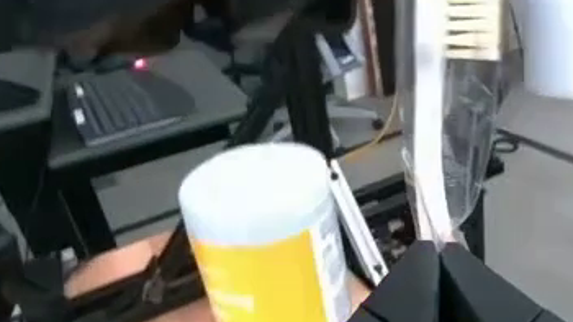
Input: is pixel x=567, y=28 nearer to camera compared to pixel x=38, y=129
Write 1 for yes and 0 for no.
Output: 0
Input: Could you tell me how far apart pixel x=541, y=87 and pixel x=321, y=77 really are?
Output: 321.8 cm
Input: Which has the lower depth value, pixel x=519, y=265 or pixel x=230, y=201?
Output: pixel x=230, y=201
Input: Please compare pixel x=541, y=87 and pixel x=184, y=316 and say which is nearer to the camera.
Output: pixel x=184, y=316
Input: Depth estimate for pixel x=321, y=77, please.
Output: 59.1 cm
